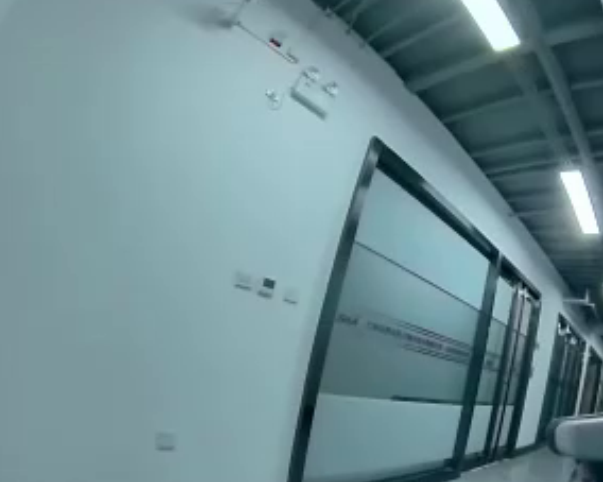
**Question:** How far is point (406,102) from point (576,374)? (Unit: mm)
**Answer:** Around 3859 millimeters.

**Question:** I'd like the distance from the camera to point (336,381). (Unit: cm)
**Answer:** Maybe 193.0 centimeters.

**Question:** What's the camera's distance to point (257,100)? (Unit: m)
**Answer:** 1.874 meters or so.

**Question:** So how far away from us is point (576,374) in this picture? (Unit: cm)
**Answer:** The camera is 279.3 centimeters from point (576,374).

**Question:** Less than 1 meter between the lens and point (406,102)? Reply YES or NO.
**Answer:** NO

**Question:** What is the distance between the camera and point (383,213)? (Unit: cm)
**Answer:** Somewhere near 229.9 centimeters.

